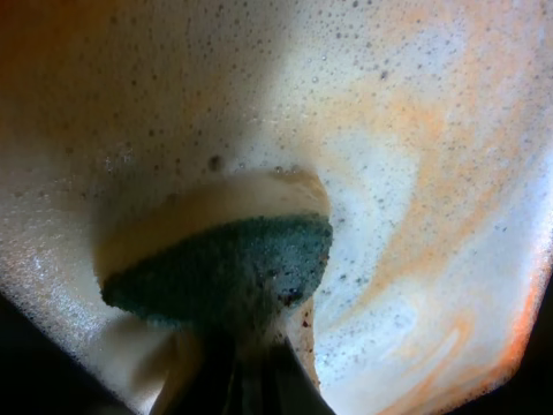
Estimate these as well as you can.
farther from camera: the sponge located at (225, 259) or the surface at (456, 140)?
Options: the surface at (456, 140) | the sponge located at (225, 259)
the surface at (456, 140)
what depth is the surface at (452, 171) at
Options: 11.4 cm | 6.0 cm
11.4 cm
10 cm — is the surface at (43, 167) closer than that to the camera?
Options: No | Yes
Yes
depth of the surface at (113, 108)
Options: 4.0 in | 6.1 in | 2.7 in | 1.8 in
2.7 in
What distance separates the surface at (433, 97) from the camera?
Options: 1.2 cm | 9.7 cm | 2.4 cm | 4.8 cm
9.7 cm
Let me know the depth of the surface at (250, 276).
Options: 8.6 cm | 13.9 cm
8.6 cm
